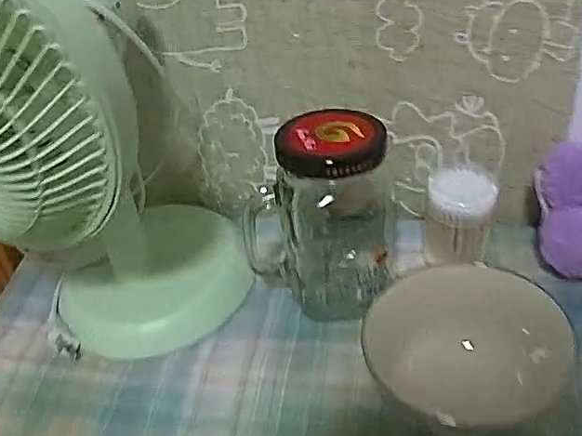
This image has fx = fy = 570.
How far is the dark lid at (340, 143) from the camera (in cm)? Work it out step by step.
Actual size ≈ 6.7 cm
Opposite edges: (274, 143), (386, 143)
Size in the image = 386 - 274 = 112 px
Depth = focal length × actual size / size in the image = 570 × 6.7 / 112 = 34.1 cm
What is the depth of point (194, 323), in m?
0.399
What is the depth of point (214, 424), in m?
0.350
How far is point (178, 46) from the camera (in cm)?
39.9
